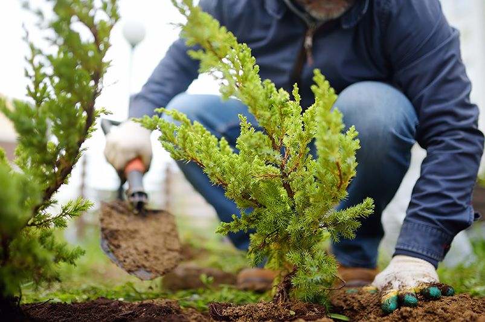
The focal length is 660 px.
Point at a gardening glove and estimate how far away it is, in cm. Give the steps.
Location: (408, 283)
Opposite edges: (371, 286), (452, 287)
Span in pixels = sqrt((452 - 371)^2 + (287 - 286)^2) = 81 px
Real span: about 11.5 cm
Depth = focal length * real span / span in pixels = 660 * 11.5 / 81 = 93.7 cm
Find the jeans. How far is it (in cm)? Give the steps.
Location: (372, 157)
Opposite edges: (166, 118), (409, 163)
Span in pixels = sqrt((409 - 166)^2 + (163 - 118)^2) = 247 px
Real span: about 43.0 cm
Depth = focal length * real span / span in pixels = 660 * 43.0 / 247 = 114.9 cm
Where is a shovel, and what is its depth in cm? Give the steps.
Location: (138, 228)
Opposite edges: (103, 119), (154, 277)
Span in pixels = sqrt((154 - 103)^2 + (277 - 119)^2) = 166 px
Real span: about 28.9 cm
Depth = focal length * real span / span in pixels = 660 * 28.9 / 166 = 114.9 cm
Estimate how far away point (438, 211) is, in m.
1.009
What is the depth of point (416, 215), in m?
1.019
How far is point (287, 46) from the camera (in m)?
1.263
